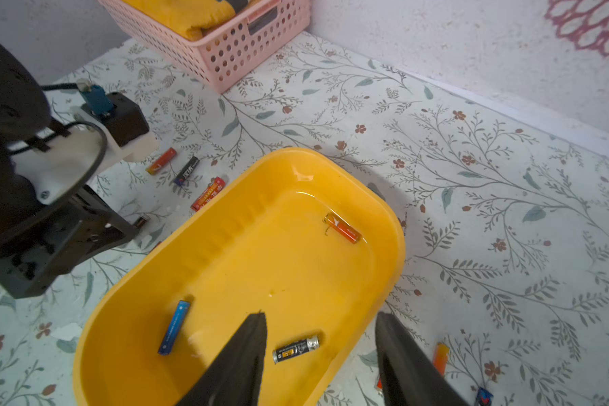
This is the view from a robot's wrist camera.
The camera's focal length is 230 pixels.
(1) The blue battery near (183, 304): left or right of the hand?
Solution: left
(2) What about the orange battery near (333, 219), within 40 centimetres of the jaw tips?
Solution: yes
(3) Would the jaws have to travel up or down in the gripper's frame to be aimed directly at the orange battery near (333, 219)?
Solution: down
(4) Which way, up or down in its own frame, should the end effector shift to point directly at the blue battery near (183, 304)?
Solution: down
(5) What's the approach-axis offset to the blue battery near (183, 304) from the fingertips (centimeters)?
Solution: approximately 9.3 centimetres
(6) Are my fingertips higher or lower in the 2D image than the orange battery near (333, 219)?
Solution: lower
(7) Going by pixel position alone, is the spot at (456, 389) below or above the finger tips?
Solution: below
